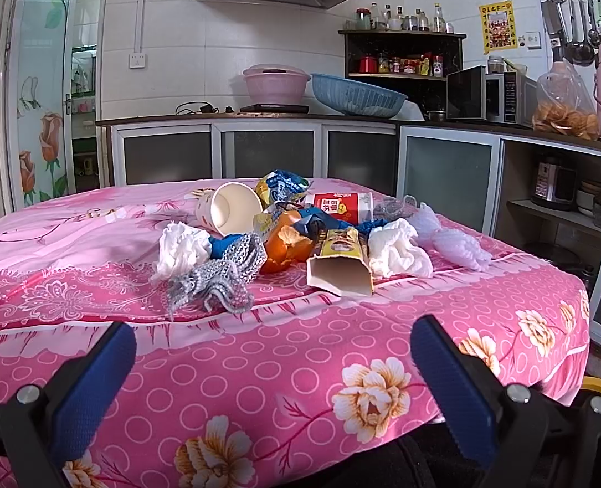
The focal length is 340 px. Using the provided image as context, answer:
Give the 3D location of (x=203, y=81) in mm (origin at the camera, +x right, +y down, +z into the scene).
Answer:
(-539, -924, 1722)

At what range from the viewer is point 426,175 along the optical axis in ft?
5.078

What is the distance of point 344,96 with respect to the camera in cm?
152.3

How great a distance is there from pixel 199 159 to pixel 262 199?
980mm

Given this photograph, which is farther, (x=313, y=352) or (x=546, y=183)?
(x=546, y=183)

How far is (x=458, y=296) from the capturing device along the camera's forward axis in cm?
27.6

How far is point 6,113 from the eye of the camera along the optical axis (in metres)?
1.325

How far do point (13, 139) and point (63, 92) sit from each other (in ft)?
2.039

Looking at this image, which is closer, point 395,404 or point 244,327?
point 395,404

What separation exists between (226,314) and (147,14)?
1966 millimetres

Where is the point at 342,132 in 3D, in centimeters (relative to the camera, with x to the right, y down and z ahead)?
(20.7, -53.2, 156.4)

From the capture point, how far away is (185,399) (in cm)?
15.6

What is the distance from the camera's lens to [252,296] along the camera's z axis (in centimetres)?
27.0

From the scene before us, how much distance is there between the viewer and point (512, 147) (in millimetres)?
1135

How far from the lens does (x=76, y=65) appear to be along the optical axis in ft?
7.672

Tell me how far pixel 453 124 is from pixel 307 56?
1092mm
